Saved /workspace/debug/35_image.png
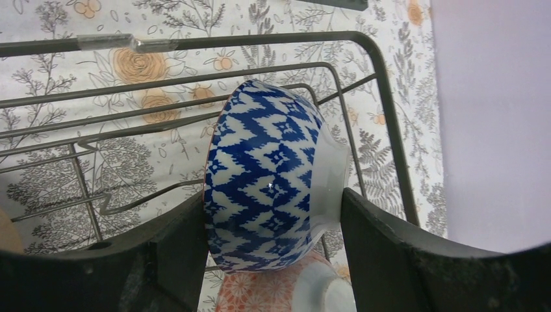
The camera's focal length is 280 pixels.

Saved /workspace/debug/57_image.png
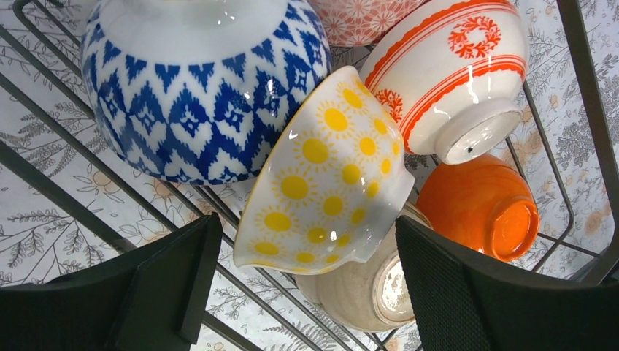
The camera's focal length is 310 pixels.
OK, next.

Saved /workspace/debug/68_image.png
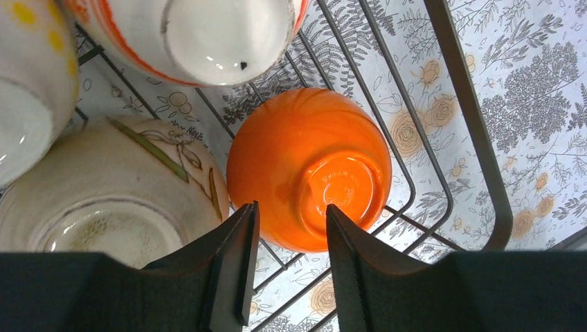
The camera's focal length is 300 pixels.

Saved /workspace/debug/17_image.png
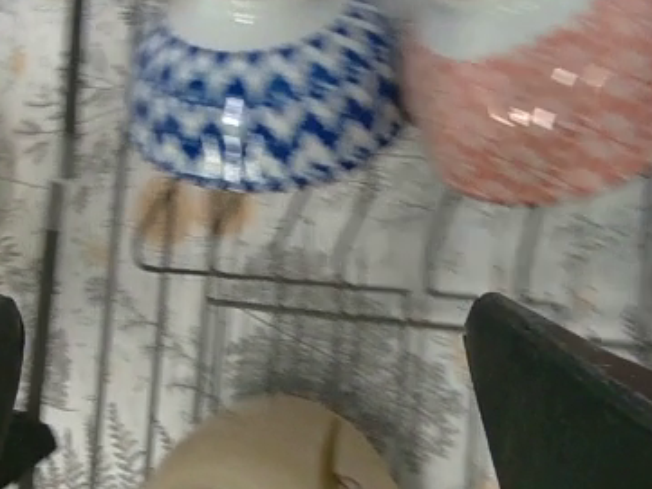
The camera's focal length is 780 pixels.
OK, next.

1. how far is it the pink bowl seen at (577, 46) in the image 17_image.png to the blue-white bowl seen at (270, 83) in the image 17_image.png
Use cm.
9.5
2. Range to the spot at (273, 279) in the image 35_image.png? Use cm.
17.5
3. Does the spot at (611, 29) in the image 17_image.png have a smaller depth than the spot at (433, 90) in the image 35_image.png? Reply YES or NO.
YES.
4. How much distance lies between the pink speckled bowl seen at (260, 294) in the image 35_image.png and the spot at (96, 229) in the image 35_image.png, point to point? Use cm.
13.3
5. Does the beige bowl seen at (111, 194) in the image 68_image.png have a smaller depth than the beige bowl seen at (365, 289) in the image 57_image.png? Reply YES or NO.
YES.
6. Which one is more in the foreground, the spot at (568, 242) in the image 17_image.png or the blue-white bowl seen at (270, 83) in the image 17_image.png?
blue-white bowl seen at (270, 83) in the image 17_image.png
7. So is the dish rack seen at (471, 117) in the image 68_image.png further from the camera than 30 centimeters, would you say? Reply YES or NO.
NO.
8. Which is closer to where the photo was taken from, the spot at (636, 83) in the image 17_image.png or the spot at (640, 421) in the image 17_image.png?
spot at (640, 421) in the image 17_image.png
